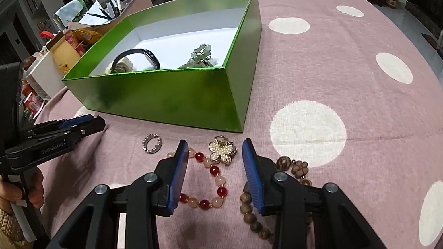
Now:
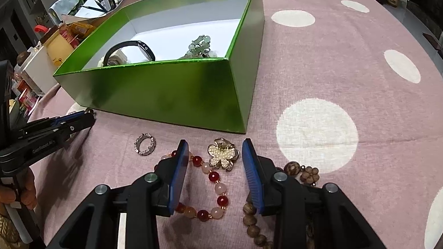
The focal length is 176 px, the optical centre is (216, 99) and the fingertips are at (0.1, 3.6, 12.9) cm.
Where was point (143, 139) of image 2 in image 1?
[150, 139]
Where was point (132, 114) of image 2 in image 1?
[138, 116]
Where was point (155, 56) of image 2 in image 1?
[160, 63]
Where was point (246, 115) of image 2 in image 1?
[243, 117]
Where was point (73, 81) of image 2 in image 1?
[81, 85]
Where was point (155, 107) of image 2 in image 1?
[160, 110]
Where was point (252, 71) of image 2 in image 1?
[249, 77]
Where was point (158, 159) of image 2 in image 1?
[163, 156]
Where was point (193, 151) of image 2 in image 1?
[196, 148]
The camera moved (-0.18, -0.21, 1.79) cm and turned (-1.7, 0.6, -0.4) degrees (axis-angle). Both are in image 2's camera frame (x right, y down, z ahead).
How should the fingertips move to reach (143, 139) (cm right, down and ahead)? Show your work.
In image 1: (150, 139)
Lens distortion: small
With the camera's turn undone = (150, 139) rotated by (1.7, -0.6, 0.4) degrees = (148, 133)
Disparity in y = 133 - 139 = -6 px, too small to triangulate
Depth ≈ 15.5 cm
Right of the camera ≈ -7.0 cm
Down from the camera ≈ 3.8 cm
From the fingertips = (right, down, depth) - fingertips = (-7.0, 3.8, 15.5) - (0.1, 3.6, 12.9) = (-7.1, 0.2, 2.6) cm
Between the fingers? no
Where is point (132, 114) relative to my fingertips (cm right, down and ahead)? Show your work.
In image 1: (138, 116)
Lens distortion: small
With the camera's turn undone = (138, 116) rotated by (1.7, -0.6, 0.4) degrees = (136, 110)
Disparity in x = 136 - 132 = 4 px, too small to triangulate
Depth ≈ 17.1 cm
Right of the camera ≈ -9.0 cm
Down from the camera ≈ 1.6 cm
From the fingertips = (right, down, depth) - fingertips = (-9.0, 1.6, 17.1) - (0.1, 3.6, 12.9) = (-9.1, -2.0, 4.2) cm
Between the fingers? no
